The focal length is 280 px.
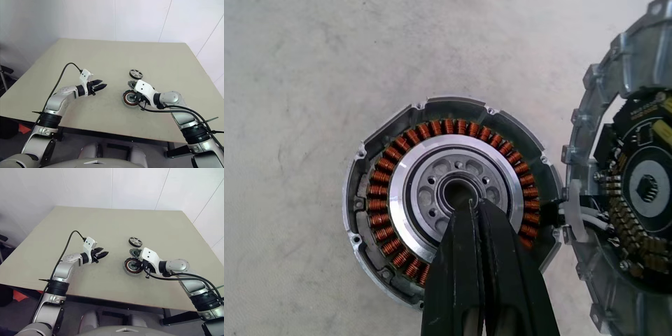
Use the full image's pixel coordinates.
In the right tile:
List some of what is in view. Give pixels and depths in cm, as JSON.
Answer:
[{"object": "motor housing", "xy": [448, 203], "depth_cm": 11.1}]

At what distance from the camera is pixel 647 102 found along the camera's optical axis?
7.6 centimetres

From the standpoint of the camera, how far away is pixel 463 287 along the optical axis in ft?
0.197

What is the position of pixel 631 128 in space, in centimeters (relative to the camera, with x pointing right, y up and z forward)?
(5.7, 1.2, 8.3)

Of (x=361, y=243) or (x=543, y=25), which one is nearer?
(x=361, y=243)

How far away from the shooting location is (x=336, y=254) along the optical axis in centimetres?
11.3

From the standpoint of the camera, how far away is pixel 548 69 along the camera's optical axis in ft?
0.604

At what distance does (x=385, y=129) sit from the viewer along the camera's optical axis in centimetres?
11.3

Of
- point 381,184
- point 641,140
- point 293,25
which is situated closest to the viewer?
point 641,140

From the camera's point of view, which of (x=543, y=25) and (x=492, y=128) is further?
(x=543, y=25)

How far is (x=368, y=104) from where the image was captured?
142 mm

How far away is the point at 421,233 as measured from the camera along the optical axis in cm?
10.2

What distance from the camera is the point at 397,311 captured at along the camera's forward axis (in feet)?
0.361

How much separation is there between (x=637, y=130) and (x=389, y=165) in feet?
0.277

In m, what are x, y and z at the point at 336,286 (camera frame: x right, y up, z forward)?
(-0.043, -0.047, 0.108)

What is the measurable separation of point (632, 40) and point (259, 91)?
0.151 meters

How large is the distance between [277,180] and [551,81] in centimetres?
16.8

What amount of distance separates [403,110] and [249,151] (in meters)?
0.069
